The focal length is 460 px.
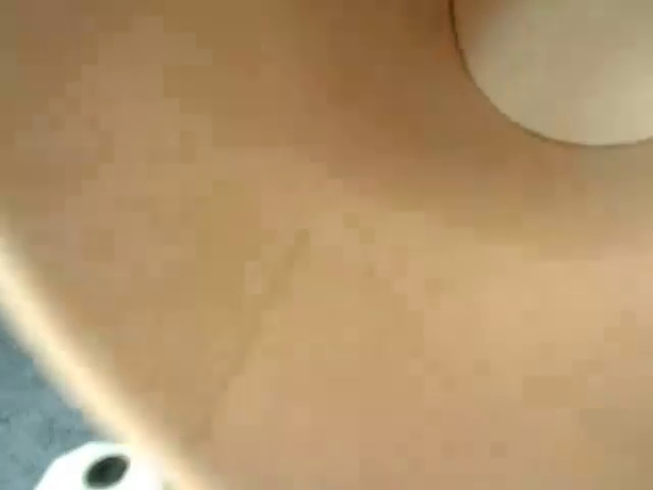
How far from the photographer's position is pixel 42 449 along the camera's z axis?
273 mm
